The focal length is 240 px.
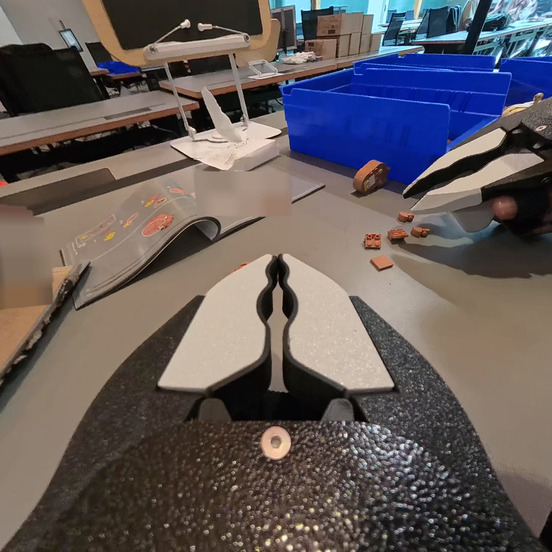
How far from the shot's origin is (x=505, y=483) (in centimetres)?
12.6

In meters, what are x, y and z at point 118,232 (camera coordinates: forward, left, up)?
(0.300, 0.192, 0.053)

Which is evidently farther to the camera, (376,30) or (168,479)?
(376,30)

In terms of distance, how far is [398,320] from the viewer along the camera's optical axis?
0.656 feet

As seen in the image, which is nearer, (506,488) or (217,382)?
(217,382)

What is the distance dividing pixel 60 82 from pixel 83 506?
289.0 centimetres

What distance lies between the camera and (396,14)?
14.200 feet

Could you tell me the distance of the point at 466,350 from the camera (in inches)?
6.99

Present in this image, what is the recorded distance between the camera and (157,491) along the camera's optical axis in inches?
1.68

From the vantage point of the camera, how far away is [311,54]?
207.3 cm

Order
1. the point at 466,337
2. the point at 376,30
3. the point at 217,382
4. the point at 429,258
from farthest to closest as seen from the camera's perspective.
1. the point at 376,30
2. the point at 429,258
3. the point at 466,337
4. the point at 217,382

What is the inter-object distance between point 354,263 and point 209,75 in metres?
2.45

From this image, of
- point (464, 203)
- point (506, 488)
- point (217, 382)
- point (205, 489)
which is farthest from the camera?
point (464, 203)

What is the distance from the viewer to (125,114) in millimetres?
1432

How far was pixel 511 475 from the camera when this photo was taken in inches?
5.03

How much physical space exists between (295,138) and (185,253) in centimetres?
32.6

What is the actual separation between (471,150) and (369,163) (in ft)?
0.41

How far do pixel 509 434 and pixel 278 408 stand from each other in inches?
5.39

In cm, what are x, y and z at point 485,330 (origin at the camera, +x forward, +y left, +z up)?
(18.6, -16.3, -4.3)

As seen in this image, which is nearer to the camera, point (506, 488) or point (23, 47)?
point (506, 488)

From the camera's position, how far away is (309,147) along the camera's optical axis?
44.9cm

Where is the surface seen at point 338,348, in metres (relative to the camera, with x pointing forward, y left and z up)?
(0.074, -0.019, -0.022)

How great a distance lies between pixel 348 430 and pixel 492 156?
28.4 cm
